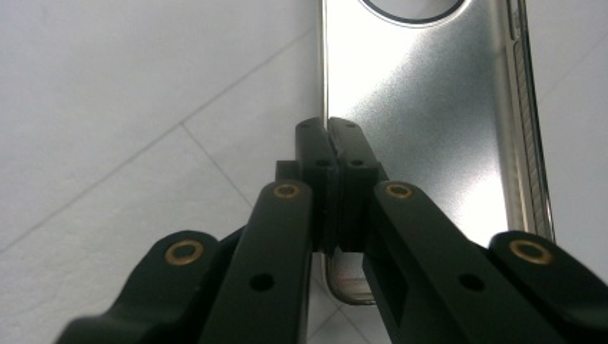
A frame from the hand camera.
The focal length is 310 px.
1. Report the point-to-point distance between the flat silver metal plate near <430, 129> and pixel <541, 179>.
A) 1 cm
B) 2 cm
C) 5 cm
C
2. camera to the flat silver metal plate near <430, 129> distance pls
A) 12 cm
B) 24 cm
A
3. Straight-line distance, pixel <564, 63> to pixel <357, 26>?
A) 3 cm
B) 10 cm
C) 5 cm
B
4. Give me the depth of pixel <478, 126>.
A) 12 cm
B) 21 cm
A
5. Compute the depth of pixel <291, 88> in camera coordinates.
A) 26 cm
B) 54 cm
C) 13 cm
C
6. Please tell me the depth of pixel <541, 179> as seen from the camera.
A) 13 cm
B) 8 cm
A
